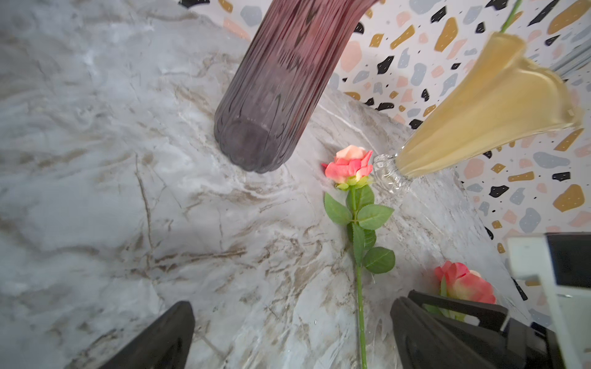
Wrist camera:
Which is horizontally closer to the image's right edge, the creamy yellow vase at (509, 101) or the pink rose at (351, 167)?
the creamy yellow vase
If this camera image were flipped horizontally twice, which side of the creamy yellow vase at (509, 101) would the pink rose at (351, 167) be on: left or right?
left
